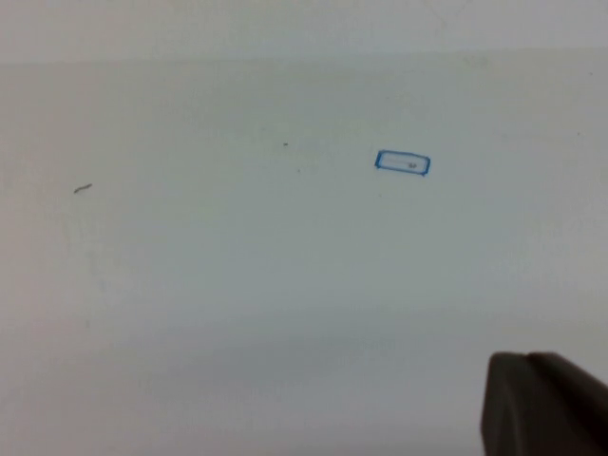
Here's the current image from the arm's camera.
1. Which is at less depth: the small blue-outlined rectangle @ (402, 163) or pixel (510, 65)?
The small blue-outlined rectangle @ (402, 163), I think.
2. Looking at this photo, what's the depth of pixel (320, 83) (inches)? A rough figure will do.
20 inches.
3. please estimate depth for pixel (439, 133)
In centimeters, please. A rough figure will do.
Maybe 45 centimeters.
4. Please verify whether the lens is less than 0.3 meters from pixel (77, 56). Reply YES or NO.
NO
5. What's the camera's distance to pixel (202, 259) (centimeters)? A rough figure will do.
Somewhere near 35 centimeters.
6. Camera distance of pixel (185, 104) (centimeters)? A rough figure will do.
48 centimeters, roughly.
